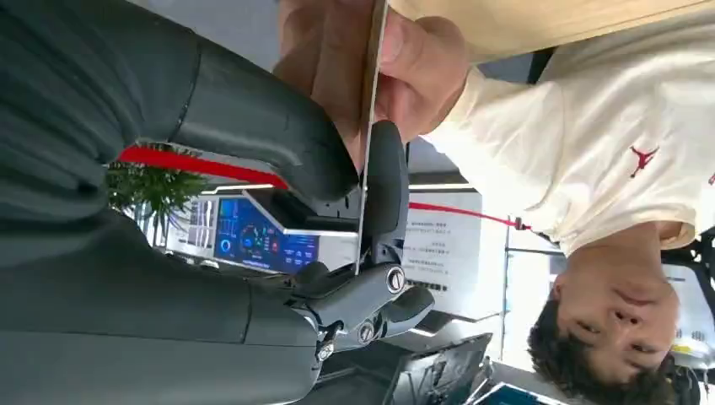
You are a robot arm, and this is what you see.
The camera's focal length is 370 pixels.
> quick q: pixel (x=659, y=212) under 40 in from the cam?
yep
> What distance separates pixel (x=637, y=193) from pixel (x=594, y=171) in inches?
The segment joining pixel (x=637, y=193) and pixel (x=594, y=171) has a length of 2.6 in.
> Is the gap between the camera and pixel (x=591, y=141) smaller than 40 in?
yep
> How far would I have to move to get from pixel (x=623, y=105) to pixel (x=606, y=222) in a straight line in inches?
In the real scene, pixel (x=623, y=105) and pixel (x=606, y=222) are separated by 6.2 in, point to point.
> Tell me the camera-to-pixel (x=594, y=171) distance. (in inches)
The camera sees pixel (x=594, y=171) at a depth of 18.7 in.
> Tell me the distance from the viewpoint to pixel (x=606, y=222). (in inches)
The z-distance from the camera to pixel (x=606, y=222) is 19.6 in.
